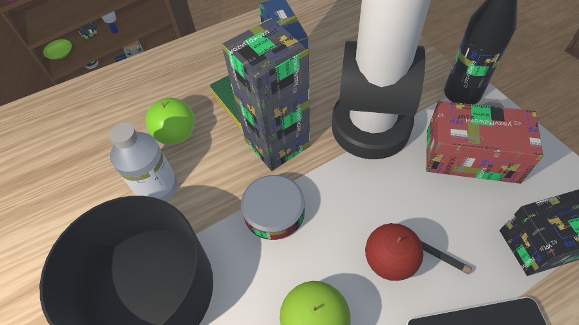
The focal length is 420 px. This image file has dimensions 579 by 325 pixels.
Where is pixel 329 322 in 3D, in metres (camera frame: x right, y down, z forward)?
(0.041, 0.166, 0.434)

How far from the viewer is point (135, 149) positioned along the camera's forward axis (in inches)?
20.22

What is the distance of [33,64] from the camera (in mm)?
1481

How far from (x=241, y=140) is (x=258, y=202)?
0.138 meters

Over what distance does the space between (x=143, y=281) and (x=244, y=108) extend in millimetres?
259

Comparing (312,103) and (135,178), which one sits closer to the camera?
(135,178)

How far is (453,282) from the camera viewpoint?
0.518 m

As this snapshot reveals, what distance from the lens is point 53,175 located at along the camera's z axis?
63.6cm

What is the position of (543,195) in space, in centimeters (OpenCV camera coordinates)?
(34.9, 4.5, 57.5)

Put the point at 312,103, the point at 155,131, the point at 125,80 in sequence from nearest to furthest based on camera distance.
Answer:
the point at 155,131, the point at 312,103, the point at 125,80

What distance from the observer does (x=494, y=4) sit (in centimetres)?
53.1

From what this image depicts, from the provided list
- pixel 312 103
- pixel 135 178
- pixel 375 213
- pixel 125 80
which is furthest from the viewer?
pixel 125 80

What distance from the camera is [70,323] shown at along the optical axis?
1.530 ft

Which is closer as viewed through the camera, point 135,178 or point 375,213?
point 135,178

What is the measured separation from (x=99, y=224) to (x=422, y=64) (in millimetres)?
443

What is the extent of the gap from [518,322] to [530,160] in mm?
201

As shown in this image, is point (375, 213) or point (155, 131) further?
point (155, 131)

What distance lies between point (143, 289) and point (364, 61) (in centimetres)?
39.5

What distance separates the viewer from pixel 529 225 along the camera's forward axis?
0.486 metres

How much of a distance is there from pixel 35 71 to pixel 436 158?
1.473m

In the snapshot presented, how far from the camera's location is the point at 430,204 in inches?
22.72

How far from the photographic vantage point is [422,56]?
51.6 centimetres

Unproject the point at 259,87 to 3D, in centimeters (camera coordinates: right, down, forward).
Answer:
(-3.4, -8.4, 46.9)
